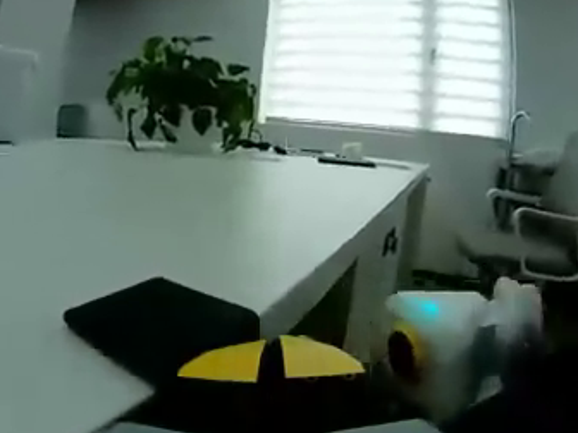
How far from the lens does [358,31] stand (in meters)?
2.25

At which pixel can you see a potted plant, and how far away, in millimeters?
(178, 93), 861 millimeters

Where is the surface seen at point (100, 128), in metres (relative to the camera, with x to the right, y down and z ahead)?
(-1.922, -0.855, 3.264)

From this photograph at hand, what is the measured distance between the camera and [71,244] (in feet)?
0.57

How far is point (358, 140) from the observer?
7.674 ft

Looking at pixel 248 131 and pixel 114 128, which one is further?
pixel 114 128

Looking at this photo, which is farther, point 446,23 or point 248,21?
point 248,21

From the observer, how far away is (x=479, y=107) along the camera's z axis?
2.03 meters

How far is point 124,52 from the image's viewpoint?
3032 mm

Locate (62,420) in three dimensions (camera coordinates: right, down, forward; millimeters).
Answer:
(-52, 51, 64)

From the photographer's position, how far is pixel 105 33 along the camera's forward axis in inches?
122.87

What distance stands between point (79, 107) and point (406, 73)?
3309 mm

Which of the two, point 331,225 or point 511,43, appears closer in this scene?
point 331,225

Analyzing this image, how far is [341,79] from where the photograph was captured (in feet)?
7.73

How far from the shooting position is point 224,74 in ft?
3.07

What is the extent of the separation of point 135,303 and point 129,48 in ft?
11.93

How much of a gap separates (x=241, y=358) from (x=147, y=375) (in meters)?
0.03

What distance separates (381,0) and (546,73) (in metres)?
1.25
